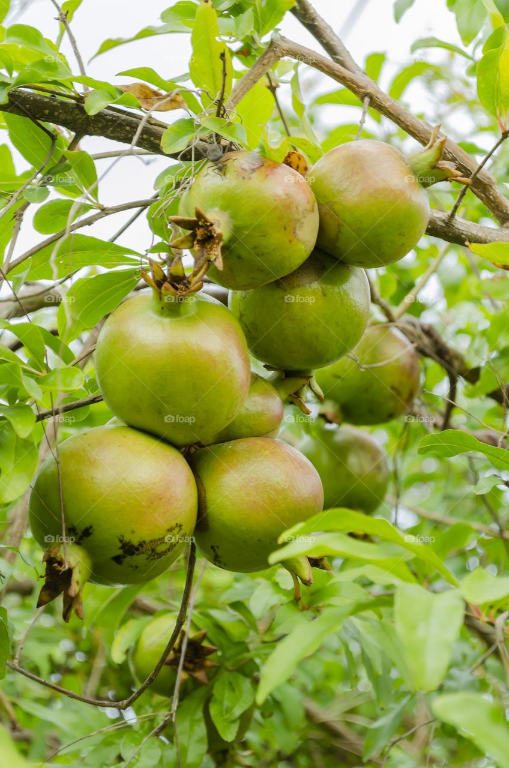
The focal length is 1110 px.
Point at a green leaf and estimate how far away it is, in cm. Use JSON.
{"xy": [356, 526], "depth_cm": 42.0}
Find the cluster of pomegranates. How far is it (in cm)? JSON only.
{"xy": [213, 391], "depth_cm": 52.3}
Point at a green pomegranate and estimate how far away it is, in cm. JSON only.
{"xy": [111, 510], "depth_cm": 51.0}
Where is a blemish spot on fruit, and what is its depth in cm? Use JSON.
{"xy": [148, 546], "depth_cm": 51.7}
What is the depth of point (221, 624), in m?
0.745
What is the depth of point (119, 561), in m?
0.522
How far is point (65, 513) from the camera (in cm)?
51.6
